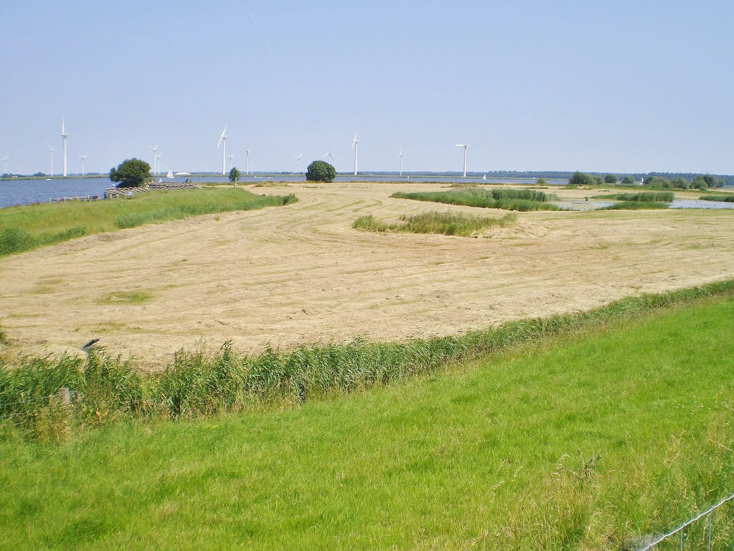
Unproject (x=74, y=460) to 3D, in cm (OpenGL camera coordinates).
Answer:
(-349, -221, -691)

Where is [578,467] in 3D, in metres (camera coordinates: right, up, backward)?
(2.39, -2.16, -6.51)

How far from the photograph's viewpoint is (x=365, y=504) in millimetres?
5938

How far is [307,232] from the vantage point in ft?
119

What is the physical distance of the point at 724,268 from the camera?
87.8 feet

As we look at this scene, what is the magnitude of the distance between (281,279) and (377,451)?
15.9 m

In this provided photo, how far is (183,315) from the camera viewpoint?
1730 centimetres

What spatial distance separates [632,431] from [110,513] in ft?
21.1

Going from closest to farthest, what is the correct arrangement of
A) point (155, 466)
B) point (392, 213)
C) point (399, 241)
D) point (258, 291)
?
point (155, 466) → point (258, 291) → point (399, 241) → point (392, 213)

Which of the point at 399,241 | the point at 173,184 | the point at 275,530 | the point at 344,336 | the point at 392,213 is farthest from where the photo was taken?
the point at 173,184

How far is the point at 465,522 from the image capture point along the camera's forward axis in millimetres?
5473

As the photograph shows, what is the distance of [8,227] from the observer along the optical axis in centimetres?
2817

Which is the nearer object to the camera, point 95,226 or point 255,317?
point 255,317

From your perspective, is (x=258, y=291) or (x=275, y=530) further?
(x=258, y=291)

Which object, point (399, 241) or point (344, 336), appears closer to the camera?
point (344, 336)

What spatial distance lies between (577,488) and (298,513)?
2.78 m

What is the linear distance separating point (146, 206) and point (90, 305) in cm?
2455

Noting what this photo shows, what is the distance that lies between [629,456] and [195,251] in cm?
2482

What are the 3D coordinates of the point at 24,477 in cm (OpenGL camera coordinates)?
(-378, -222, -636)

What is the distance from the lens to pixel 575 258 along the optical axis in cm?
2917

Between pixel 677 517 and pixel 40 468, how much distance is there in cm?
666

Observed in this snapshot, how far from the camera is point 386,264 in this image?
26.1 meters

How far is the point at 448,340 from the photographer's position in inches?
542
